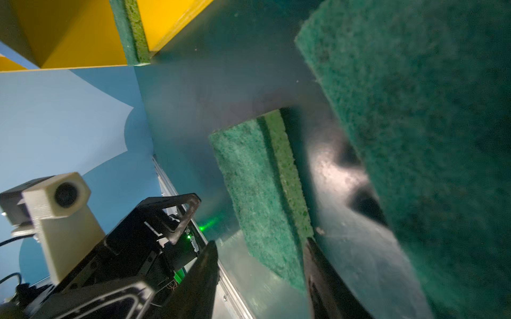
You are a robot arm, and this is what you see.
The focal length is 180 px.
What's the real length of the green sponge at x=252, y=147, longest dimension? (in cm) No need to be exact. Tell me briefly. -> 11 cm end to end.
